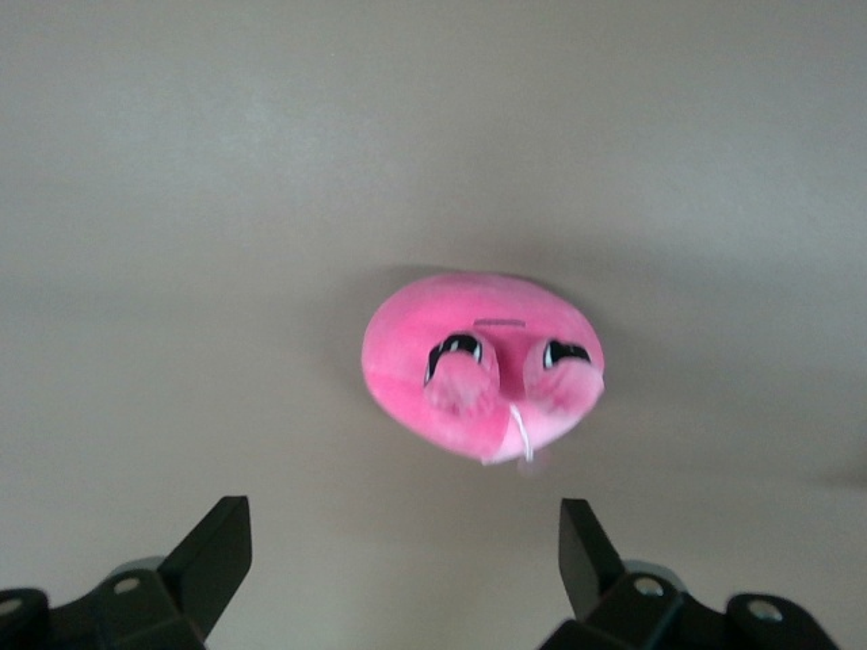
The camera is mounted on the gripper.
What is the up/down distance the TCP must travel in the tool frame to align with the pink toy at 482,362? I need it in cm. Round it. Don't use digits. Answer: three centimetres up
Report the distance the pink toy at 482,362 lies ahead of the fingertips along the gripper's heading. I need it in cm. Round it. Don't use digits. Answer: fifteen centimetres
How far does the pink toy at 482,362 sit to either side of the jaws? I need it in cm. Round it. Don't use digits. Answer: four centimetres to the right
